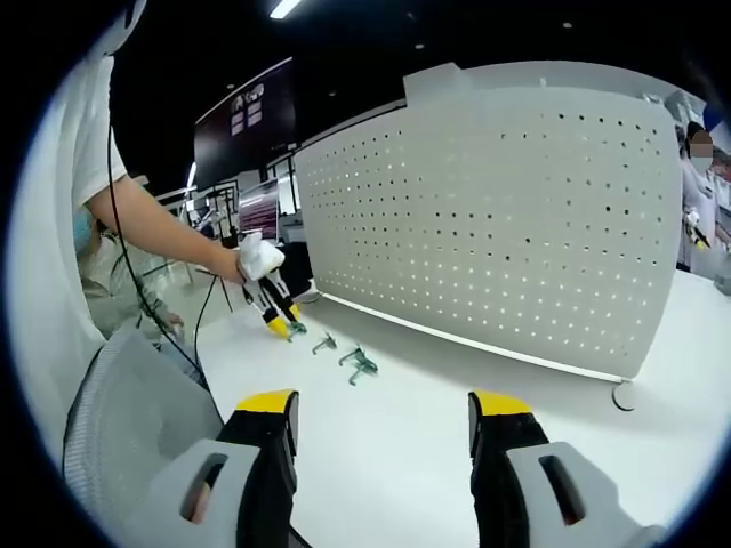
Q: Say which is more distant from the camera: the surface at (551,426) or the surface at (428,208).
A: My answer is the surface at (428,208).
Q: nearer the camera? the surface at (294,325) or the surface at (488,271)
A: I'd say the surface at (488,271).
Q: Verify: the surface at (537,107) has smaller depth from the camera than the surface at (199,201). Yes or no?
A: Yes.
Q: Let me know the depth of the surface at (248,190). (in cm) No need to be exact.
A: The camera is 87 centimetres from the surface at (248,190).
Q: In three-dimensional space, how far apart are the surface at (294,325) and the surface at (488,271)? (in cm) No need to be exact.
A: 38 centimetres
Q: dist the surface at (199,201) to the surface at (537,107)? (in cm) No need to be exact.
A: About 620 centimetres apart.
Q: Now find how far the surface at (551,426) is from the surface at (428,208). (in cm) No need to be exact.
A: Looks like 33 centimetres.
